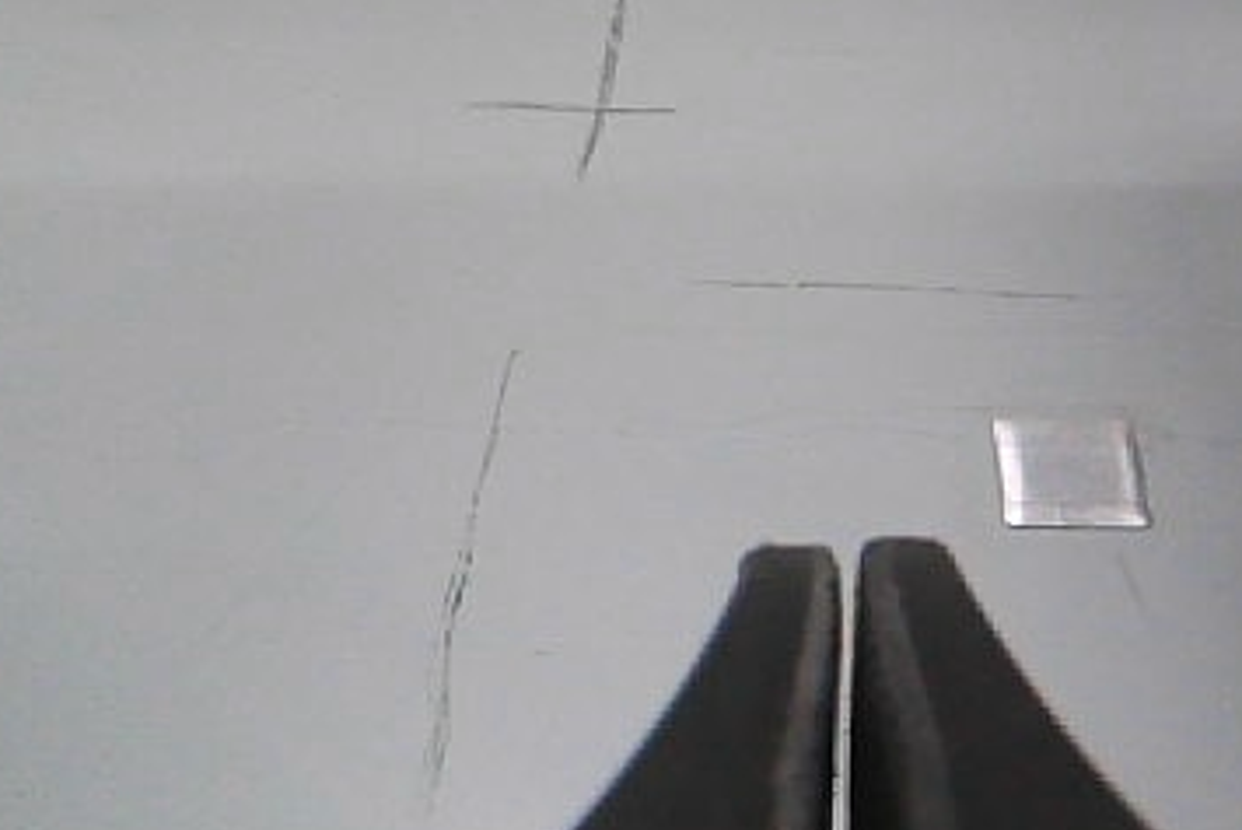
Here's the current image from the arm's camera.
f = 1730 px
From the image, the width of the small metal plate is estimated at 0.4 ft.
